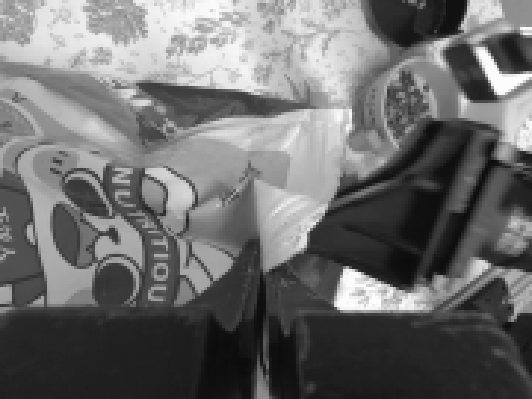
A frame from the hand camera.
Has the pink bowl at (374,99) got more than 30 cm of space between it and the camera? yes
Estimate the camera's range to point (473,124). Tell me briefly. Somewhere near 19.0 cm.
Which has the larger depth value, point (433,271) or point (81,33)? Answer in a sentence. I think point (81,33).
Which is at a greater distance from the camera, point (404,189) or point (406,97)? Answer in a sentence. I'd go with point (406,97).
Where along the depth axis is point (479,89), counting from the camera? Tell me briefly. 21.1 cm.
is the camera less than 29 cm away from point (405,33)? no
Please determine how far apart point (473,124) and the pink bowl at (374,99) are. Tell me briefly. About 24.7 cm, straight-line.
